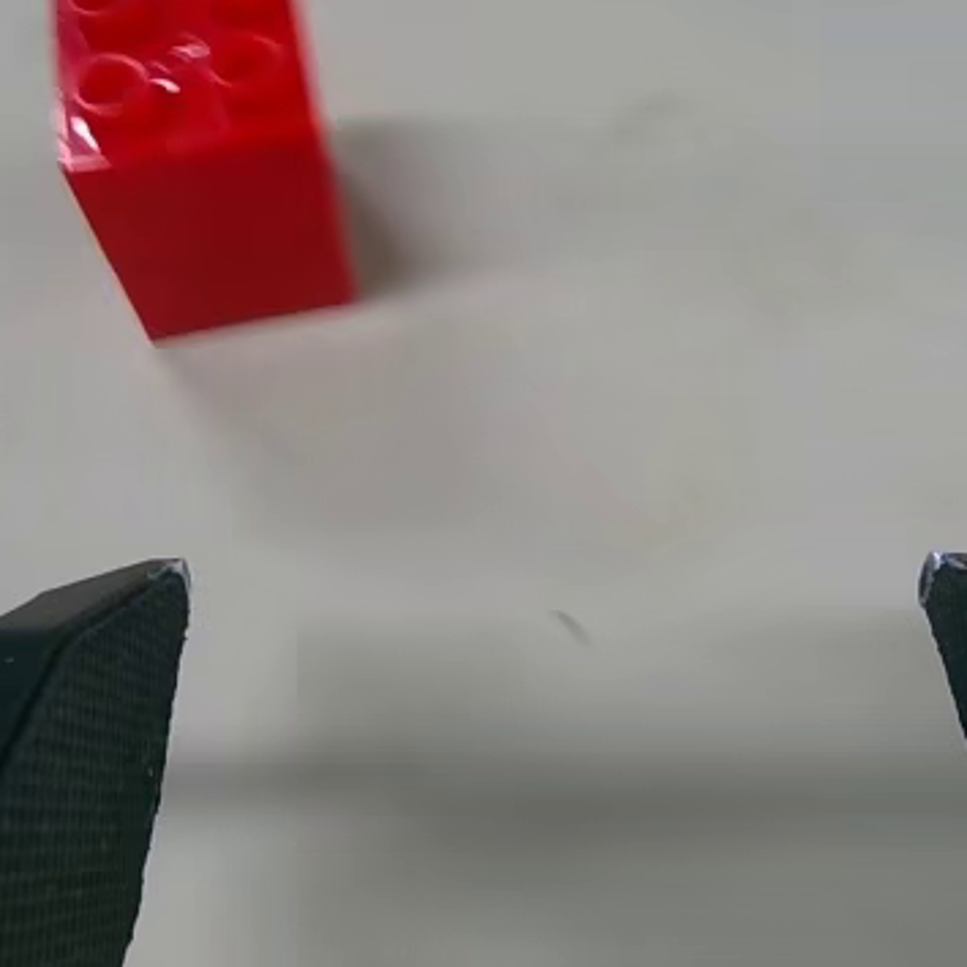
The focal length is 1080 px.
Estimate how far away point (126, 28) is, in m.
0.135
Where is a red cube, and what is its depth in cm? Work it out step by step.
Location: (202, 143)
Edge pixels: (62, 165), (319, 116)
Apparent size = √((319 − 62)² + (165 − 116)²) = 262 px
True size ≈ 3.1 cm
Depth = focal length × true size / apparent size = 1080 × 3.1 / 262 = 12.8 cm
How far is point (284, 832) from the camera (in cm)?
11.1
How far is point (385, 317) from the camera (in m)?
0.157
